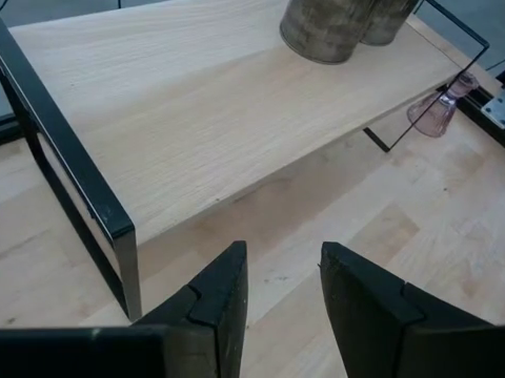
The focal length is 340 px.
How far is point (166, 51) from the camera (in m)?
0.27
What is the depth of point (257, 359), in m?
0.31
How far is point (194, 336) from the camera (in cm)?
4.9
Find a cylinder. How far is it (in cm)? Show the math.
Pixel: (323, 25)
Opposite edges: (281, 32), (362, 32)
Span in pixels = 362 - 281 = 81 px
Actual span: about 7.2 cm
Distance from the camera = focal length * actual span / span in pixels = 340 * 7.2 / 81 = 30.2 cm
